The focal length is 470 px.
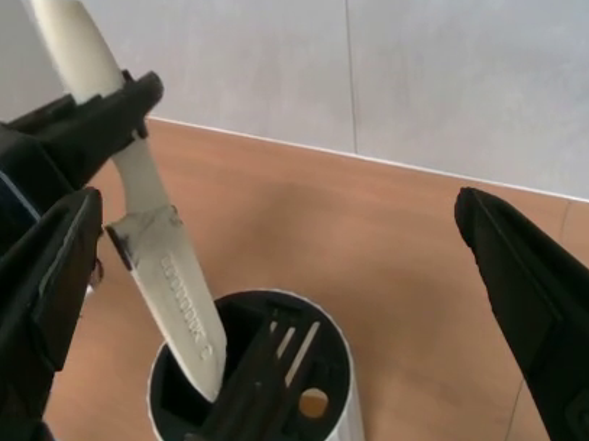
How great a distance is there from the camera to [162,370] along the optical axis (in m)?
0.323

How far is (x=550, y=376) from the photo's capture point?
3.66 inches

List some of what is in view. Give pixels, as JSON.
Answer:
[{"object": "knife", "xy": [165, 265]}]

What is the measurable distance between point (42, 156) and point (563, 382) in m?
0.188

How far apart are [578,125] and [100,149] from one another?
0.599m

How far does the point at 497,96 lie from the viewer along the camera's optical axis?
2.098 ft

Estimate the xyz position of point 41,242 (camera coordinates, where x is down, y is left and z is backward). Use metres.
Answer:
(0.005, 0.052, -0.094)

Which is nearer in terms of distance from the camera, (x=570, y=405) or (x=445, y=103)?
(x=570, y=405)

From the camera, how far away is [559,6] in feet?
1.754

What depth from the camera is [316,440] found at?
30.2cm

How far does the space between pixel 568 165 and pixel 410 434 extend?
407 millimetres

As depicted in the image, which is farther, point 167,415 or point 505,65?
point 505,65

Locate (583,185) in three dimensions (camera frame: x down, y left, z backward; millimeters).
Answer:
(-46, -380, -664)

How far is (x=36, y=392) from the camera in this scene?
8.3 centimetres

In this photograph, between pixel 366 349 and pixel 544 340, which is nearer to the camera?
pixel 544 340

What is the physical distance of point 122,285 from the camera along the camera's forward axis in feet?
2.232

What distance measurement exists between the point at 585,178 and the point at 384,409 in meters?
0.406

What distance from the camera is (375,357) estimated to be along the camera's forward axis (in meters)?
0.570
